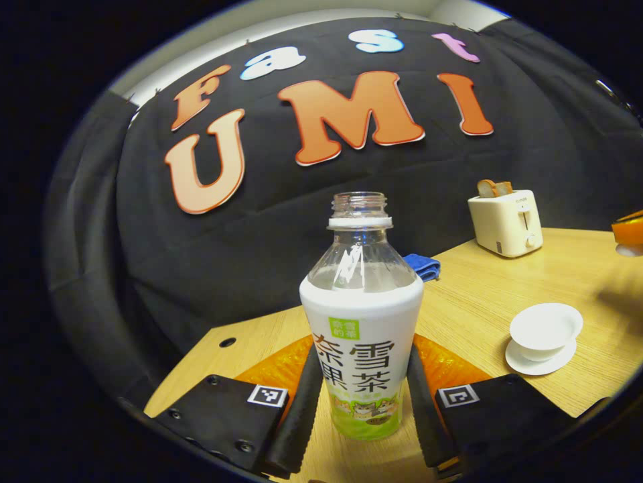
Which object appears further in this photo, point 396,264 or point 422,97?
point 422,97

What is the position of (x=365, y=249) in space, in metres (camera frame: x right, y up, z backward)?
(0.018, -0.004, -0.088)

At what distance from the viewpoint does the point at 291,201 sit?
552mm

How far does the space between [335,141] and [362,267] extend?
21.06 inches

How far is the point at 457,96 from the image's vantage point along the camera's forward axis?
1.490ft

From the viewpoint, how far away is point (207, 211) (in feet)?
1.835

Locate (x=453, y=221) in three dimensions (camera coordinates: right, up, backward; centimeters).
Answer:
(40.9, 7.4, -57.7)

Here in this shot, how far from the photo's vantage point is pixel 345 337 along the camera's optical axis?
0.080 metres

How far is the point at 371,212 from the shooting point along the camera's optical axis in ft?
0.292

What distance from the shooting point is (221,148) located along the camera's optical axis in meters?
0.531

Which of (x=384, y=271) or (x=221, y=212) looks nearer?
(x=384, y=271)

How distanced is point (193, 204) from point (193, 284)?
0.283m

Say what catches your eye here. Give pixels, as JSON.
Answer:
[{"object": "toaster", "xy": [506, 221]}, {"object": "teacup", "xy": [544, 332]}]

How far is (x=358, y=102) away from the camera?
48.2 centimetres

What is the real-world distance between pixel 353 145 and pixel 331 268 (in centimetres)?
53.0

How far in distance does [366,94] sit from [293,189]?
1.262ft

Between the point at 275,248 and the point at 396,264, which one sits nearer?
the point at 396,264

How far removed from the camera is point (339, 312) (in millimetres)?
78
